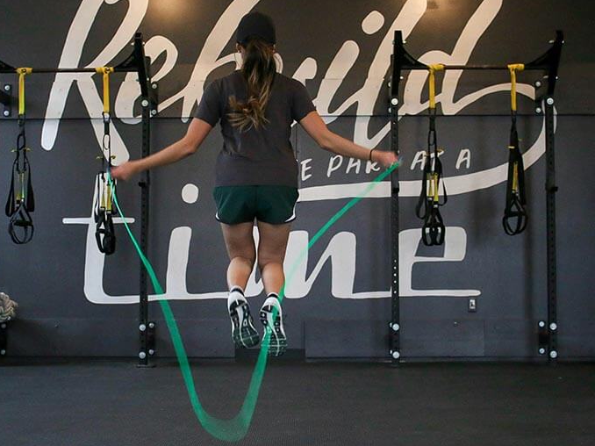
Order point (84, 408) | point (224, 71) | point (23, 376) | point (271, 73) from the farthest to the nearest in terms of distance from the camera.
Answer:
1. point (224, 71)
2. point (23, 376)
3. point (84, 408)
4. point (271, 73)

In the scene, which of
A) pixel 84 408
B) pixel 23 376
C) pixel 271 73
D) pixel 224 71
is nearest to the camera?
pixel 271 73

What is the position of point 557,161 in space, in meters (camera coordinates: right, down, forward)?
(1.97, -0.46, 5.22)

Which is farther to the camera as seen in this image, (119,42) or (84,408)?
(119,42)

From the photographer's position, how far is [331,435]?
2956mm

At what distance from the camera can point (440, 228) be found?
15.5 ft

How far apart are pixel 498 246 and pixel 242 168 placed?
9.75 feet

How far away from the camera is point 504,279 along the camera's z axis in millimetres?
5154

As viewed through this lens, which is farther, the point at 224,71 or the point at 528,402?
the point at 224,71

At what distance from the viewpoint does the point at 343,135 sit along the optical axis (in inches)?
204

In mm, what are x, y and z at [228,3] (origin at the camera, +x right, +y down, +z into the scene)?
(-529, -1688, 5243)

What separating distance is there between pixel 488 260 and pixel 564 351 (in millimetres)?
855

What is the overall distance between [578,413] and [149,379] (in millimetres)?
2487

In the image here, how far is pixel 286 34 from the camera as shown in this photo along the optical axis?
5228 mm

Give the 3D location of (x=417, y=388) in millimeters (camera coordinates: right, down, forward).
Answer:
(694, 958, 3989)

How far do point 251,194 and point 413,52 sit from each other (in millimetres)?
2912

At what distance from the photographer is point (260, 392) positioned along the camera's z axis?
3.88m

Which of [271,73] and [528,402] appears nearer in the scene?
[271,73]

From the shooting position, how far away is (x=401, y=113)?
17.0 feet

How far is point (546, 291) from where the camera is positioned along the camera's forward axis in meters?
5.14

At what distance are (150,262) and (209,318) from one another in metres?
0.61

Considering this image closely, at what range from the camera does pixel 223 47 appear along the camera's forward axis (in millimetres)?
5209

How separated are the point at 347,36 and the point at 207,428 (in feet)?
10.8
